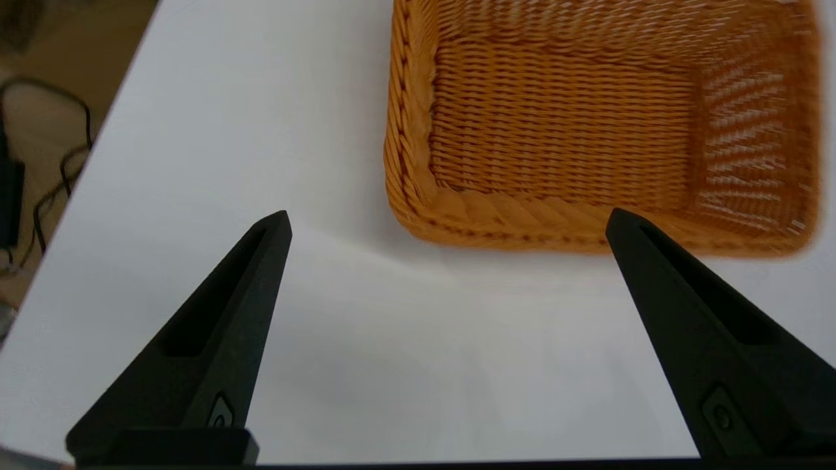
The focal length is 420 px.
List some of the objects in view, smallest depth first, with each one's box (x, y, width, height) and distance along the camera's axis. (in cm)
brown wicker basket: [385, 0, 434, 257], 34.9 cm
black power adapter: [0, 152, 24, 97], 92.0 cm

